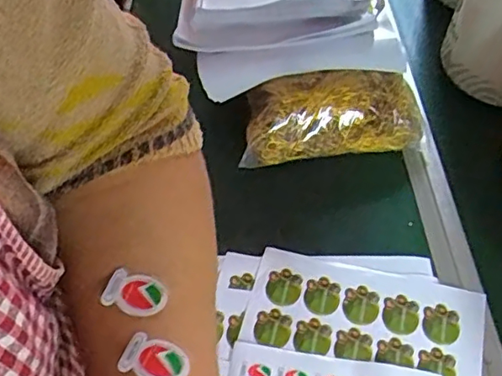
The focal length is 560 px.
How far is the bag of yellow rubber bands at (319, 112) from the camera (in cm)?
61.6
